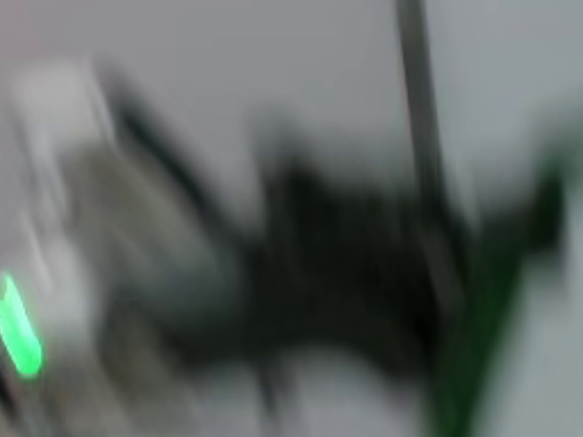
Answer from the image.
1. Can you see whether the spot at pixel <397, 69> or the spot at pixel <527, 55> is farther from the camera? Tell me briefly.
The spot at pixel <397, 69> is farther.
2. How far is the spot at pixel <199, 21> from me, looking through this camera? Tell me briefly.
I'd say 82.2 cm.
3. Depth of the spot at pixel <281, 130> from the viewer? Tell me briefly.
It's roughly 84.1 cm from the lens.
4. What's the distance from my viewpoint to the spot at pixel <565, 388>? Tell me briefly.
Depth: 75.2 cm.
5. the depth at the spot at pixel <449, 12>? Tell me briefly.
82.3 cm or so.
